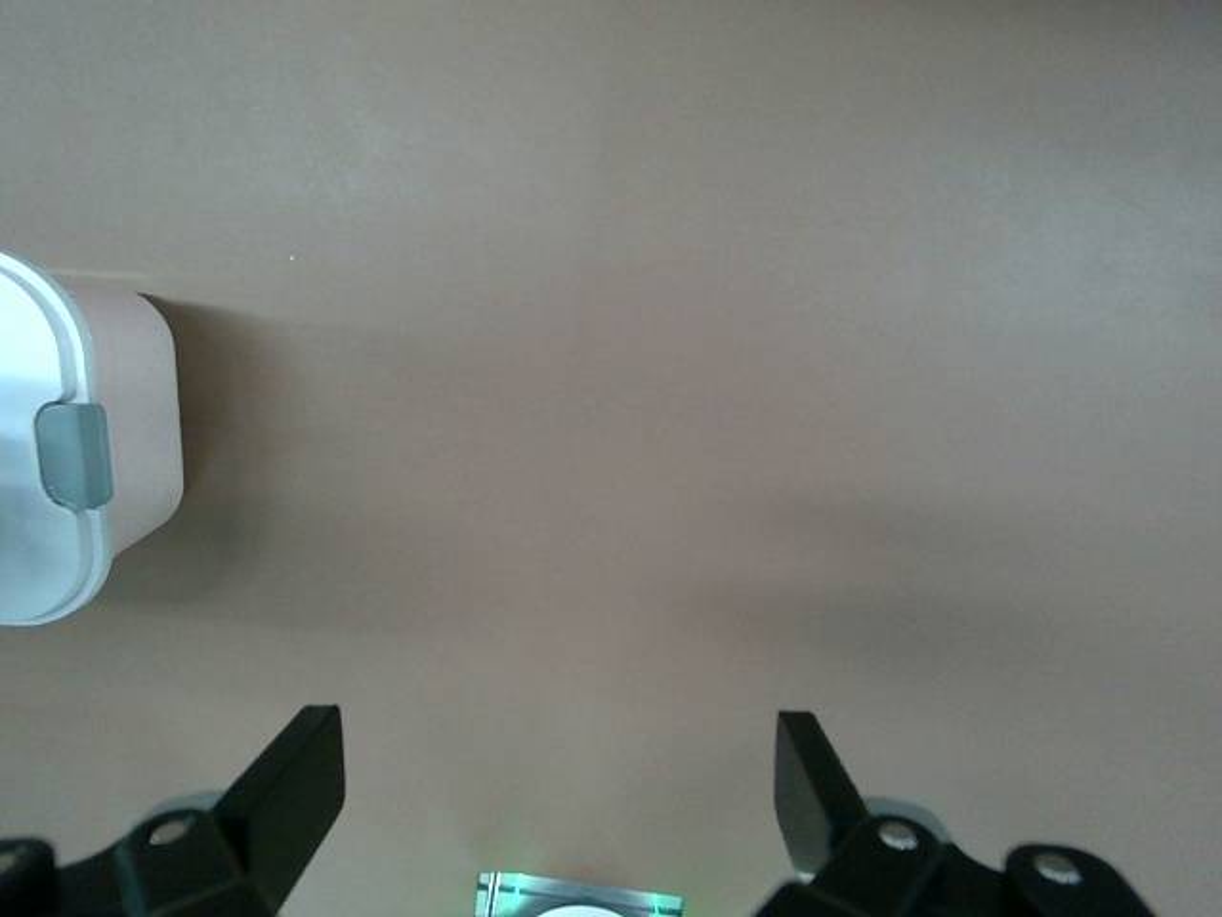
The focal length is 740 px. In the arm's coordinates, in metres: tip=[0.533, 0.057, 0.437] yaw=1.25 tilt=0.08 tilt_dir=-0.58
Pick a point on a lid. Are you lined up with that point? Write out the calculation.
Lid: pixel (58, 488)
Spot straight below the gripper: (608, 429)
Error right in the image: about -0.325 m
Error up in the image: about -0.007 m
Image right, in the arm's axes = (cos(yaw), sin(yaw)) = (cos(1.25), sin(1.25)) = (0.315, 0.949)
Image up, in the arm's axes = (-sin(yaw), cos(yaw)) = (-0.949, 0.315)
Move = error right * image right + error up * image up = -0.325 * (0.315, 0.949) + (-0.007) * (-0.949, 0.315) = (-0.096, -0.311) m
New position = tip + move = (0.533, 0.057) + (-0.096, -0.311) = (0.437, -0.254) m
Distance to move = sqrt((-0.096)^2 + (-0.311)^2) = 0.325 m
Lined up (within 0.02 m)? 0.325 >= 0.02, so no
